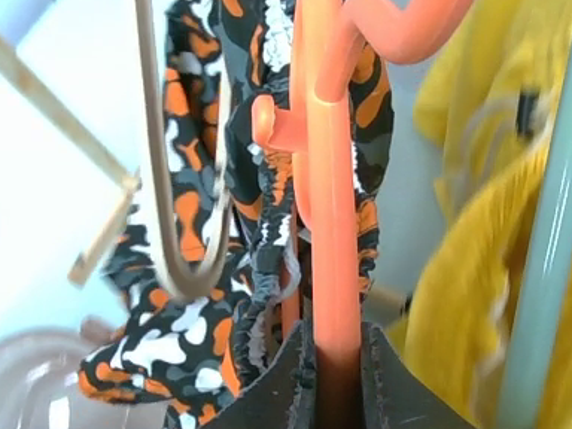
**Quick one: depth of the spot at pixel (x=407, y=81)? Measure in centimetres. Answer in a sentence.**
The estimated depth of the spot at pixel (x=407, y=81) from the camera is 72.6 cm.

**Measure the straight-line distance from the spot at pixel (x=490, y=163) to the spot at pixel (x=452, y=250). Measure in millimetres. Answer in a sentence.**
Going straight from the spot at pixel (x=490, y=163) to the spot at pixel (x=452, y=250) covers 104 mm.

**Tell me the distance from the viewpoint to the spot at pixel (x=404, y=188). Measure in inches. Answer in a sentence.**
The range from the camera to the spot at pixel (x=404, y=188) is 26.7 in.

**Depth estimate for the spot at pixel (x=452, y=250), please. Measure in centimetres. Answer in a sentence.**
The spot at pixel (x=452, y=250) appears at a camera distance of 22.1 cm.

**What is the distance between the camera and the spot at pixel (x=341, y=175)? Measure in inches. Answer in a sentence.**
From the viewpoint of this photo, the spot at pixel (x=341, y=175) is 4.9 in away.

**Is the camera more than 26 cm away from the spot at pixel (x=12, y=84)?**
Yes.

